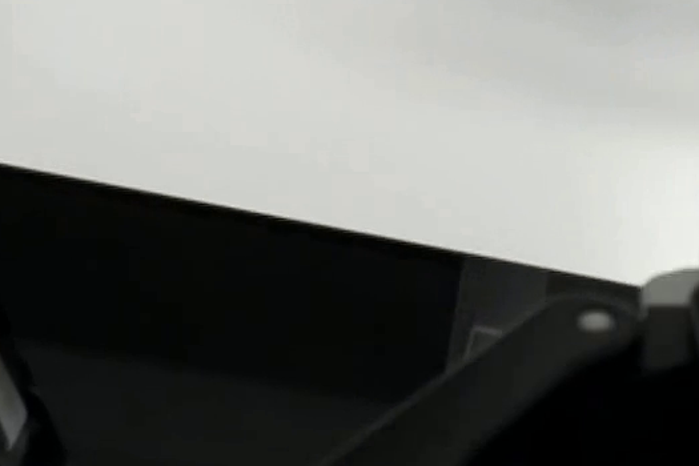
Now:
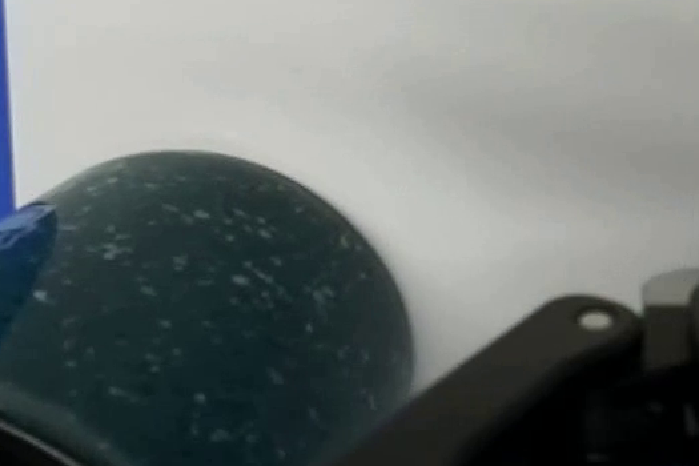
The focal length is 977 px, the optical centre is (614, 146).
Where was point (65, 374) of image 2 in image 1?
out of view
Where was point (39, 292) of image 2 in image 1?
out of view
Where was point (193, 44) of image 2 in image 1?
out of view
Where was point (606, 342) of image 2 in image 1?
on the gripper
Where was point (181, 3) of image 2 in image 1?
out of view
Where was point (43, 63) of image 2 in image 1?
out of view
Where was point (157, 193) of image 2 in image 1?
out of view
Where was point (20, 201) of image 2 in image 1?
out of view
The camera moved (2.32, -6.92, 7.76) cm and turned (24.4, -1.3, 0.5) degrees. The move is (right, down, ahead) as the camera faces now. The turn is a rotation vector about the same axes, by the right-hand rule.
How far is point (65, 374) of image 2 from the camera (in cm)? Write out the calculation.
Match in image 1: out of view, so can't triangulate
Depth by eye ≈ 14.1 cm
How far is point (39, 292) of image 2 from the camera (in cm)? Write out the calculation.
Match in image 1: out of view, so can't triangulate
Depth by eye ≈ 15.5 cm
